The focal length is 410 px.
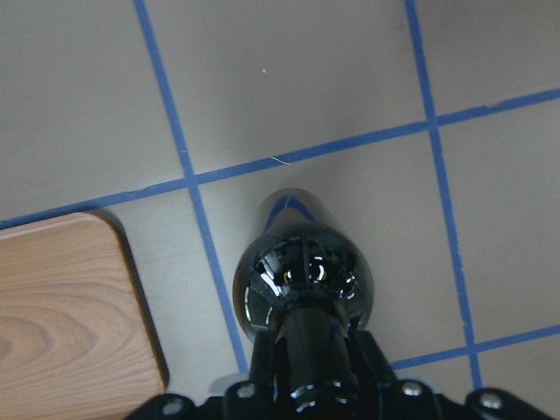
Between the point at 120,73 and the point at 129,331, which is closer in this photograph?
the point at 120,73

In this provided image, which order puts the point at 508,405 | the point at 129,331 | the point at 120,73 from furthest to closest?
the point at 129,331 > the point at 120,73 > the point at 508,405

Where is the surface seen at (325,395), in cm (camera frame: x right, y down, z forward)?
(1.2, 5.1, 11.2)

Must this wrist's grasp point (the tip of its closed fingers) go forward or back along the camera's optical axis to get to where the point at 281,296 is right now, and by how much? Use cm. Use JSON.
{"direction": "forward", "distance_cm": 2.2}

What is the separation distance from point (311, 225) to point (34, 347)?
377mm

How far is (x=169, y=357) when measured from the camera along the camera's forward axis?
43.1 centimetres

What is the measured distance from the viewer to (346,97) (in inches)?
15.41

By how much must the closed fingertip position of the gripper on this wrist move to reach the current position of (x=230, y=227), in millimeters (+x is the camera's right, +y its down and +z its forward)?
(-65, -42, 250)

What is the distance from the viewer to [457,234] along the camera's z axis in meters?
0.41

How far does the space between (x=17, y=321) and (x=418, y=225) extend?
426 millimetres

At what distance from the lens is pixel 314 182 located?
15.89 inches

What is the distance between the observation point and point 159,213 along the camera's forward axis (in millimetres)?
407

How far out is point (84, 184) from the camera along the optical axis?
0.40 m

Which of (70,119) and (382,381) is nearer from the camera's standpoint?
(382,381)

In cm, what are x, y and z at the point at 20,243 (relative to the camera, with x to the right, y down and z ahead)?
(-26.3, 3.2, 40.7)

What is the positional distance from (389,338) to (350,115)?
0.24 metres

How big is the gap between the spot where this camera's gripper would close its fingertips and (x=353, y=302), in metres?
0.04

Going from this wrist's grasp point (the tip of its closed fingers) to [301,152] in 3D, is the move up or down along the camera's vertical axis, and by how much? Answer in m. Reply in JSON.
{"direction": "up", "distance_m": 0.116}

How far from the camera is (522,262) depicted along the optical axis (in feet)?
1.38

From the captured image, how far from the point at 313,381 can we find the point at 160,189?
1.046 ft

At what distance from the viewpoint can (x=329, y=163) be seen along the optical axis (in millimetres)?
401

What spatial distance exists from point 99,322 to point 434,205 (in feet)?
1.20

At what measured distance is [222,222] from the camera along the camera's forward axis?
409 millimetres

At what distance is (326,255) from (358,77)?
0.829ft

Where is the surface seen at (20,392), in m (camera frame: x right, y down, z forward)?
(-0.282, 0.195, 0.434)

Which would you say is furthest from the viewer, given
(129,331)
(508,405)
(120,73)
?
(129,331)
